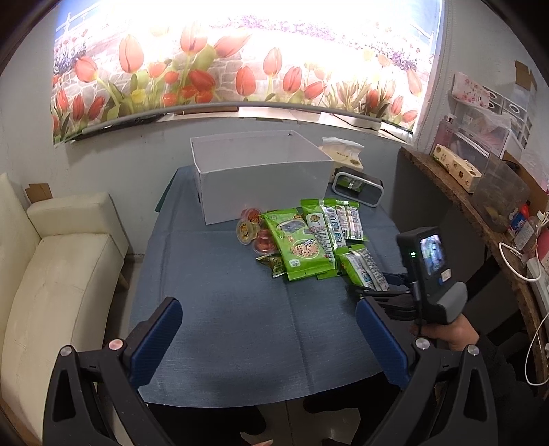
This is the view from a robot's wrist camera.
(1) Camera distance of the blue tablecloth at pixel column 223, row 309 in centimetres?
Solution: 29.6
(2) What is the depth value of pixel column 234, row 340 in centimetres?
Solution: 26.5
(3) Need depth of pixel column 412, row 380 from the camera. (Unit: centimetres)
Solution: 4.6
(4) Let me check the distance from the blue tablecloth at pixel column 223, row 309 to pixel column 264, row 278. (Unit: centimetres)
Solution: 8.6
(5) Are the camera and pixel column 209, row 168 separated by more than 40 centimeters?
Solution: yes
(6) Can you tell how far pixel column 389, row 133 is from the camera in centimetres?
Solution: 76.6
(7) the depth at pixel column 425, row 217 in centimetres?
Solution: 105.6
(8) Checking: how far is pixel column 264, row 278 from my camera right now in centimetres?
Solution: 34.4
